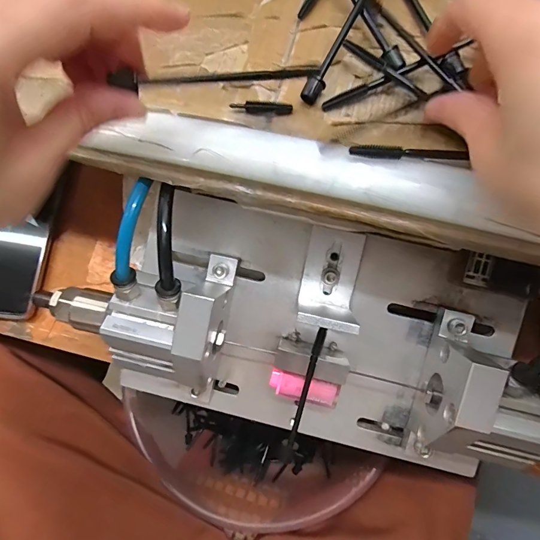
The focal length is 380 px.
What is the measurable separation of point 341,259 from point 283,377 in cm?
9.2

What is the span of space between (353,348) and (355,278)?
0.05 metres

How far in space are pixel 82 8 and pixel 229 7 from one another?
13.3 centimetres

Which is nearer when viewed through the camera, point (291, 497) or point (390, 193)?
point (390, 193)

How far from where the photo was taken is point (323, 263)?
0.893 ft

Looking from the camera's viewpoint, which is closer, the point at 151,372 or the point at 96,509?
the point at 151,372

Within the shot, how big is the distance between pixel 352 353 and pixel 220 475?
342 mm

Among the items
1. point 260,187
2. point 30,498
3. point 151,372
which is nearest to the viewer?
point 260,187

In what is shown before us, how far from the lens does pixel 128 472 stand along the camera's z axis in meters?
0.42

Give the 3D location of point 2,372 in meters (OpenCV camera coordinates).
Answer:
(-0.276, 0.105, 0.396)

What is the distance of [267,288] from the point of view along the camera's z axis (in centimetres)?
28.6

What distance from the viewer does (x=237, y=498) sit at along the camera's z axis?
1.612 feet

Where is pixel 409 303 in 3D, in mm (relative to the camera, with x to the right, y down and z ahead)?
(101, 24, 276)

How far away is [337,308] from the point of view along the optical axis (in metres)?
0.27

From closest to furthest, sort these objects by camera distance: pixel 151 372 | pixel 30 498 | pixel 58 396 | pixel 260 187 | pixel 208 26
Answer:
pixel 260 187
pixel 208 26
pixel 151 372
pixel 30 498
pixel 58 396

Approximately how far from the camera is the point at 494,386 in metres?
0.21

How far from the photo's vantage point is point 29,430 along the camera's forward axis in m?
0.39

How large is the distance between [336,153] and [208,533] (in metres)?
0.44

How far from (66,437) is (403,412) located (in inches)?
13.67

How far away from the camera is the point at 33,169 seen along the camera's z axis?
0.472 ft

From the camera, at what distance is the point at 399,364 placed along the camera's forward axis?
0.28 metres

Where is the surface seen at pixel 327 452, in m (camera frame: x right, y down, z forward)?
(0.080, 0.252, 0.528)

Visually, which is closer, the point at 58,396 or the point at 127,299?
the point at 127,299
